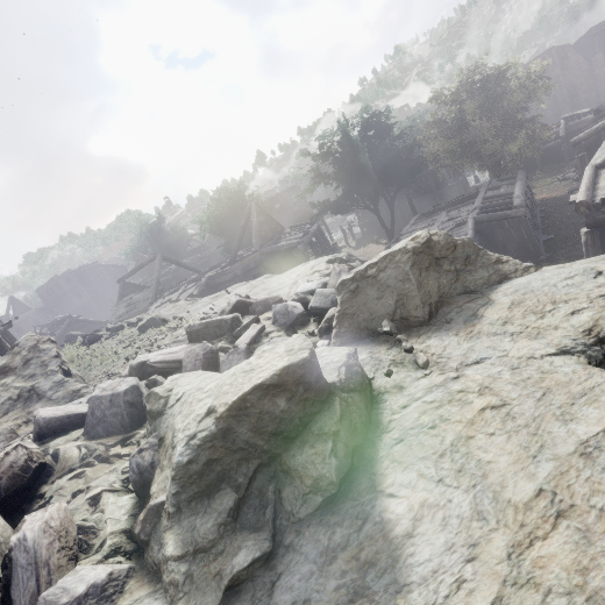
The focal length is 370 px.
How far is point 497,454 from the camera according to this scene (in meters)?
1.63

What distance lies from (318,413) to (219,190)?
42.7 meters

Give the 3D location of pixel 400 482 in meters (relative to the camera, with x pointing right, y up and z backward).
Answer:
(0.46, -0.84, -1.73)

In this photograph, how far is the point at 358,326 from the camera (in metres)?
3.40

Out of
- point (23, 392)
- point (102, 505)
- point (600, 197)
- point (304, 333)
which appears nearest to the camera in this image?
point (102, 505)

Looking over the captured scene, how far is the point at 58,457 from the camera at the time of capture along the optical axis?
10.2ft

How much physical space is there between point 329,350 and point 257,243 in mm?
23049

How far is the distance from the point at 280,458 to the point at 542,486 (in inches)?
47.9

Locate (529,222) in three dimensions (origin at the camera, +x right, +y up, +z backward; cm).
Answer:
(1168, 408, -1890)

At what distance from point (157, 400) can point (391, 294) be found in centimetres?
209

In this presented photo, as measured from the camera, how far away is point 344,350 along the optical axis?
261 centimetres

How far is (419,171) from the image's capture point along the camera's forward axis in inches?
1365

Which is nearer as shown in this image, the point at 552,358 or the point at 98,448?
the point at 552,358

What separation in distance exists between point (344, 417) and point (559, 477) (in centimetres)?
97

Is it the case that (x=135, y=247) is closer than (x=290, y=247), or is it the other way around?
(x=290, y=247)

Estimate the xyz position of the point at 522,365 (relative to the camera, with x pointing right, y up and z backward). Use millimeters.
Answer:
(1250, -359, -2079)

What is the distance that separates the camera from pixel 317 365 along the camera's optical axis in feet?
6.67

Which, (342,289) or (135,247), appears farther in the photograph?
(135,247)

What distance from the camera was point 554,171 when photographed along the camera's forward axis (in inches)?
1417

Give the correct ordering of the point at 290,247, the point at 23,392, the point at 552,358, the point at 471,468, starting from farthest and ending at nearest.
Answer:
the point at 290,247, the point at 23,392, the point at 552,358, the point at 471,468

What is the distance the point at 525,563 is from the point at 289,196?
158 ft

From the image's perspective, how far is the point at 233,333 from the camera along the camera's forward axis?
4.51m

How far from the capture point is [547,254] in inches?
743
